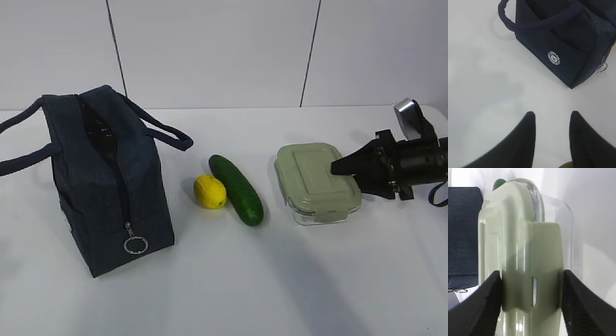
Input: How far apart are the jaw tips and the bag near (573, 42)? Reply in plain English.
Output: Straight-line range from the fingertips to the bag near (573, 42): 20.7 cm.
